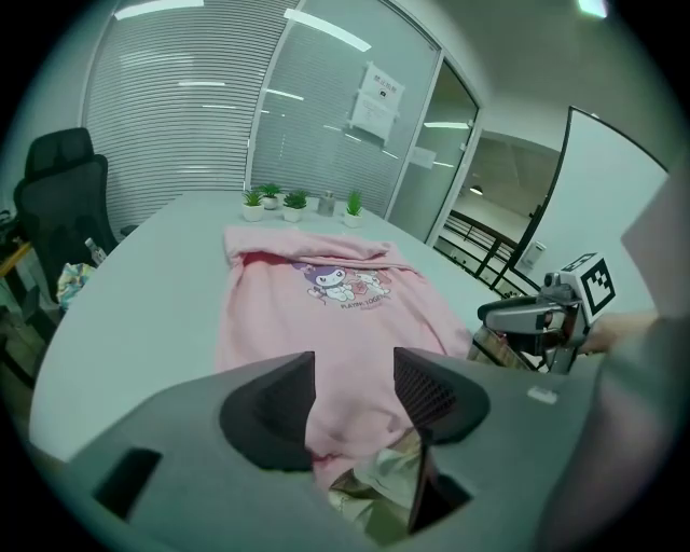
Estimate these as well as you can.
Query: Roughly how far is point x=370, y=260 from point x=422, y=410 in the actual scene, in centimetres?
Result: Approximately 30.8 centimetres.
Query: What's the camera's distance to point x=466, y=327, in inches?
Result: Point x=466, y=327 sits about 10.6 inches away.
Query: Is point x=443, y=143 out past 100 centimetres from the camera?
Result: Yes.
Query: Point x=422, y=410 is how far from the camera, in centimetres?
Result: It's about 6.0 centimetres away.
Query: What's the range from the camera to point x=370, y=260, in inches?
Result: Maybe 13.9 inches.
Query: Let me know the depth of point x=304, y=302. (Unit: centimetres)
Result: Somewhere near 21.7 centimetres.
